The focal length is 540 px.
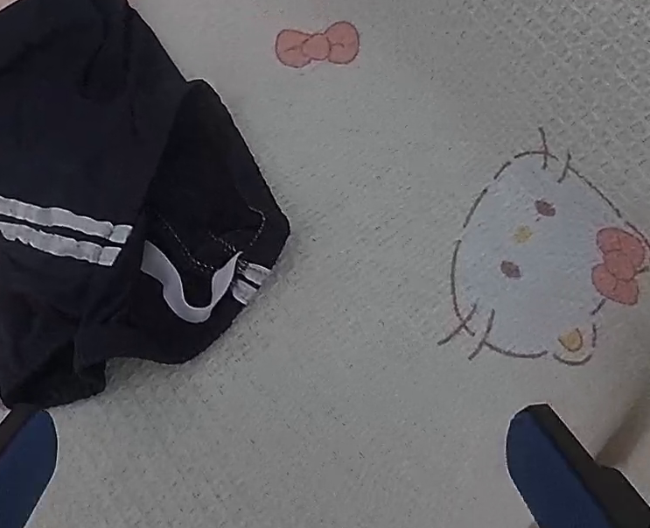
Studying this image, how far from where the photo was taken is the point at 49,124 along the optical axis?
0.951 feet

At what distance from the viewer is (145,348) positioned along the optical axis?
0.250 meters

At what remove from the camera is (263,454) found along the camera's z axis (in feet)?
0.785

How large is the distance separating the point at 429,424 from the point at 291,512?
7.7cm

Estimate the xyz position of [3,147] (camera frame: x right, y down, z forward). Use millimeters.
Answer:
(-198, -71, 285)

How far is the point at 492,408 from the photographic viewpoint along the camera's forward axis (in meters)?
0.251

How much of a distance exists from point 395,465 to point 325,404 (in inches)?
1.76

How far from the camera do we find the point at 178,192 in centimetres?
27.8

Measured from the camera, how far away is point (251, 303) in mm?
266

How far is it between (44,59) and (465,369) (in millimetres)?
314

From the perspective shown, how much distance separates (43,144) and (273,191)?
144 mm

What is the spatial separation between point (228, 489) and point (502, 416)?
136 mm

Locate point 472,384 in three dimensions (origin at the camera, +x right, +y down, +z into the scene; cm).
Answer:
(7.3, 6.0, 25.5)

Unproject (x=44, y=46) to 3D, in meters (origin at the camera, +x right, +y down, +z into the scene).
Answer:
(-0.183, -0.143, 0.299)

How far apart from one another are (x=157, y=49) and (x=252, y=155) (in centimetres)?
10.7

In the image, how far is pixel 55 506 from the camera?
23.0 cm

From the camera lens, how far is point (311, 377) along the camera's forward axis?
0.829 feet

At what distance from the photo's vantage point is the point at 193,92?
293mm
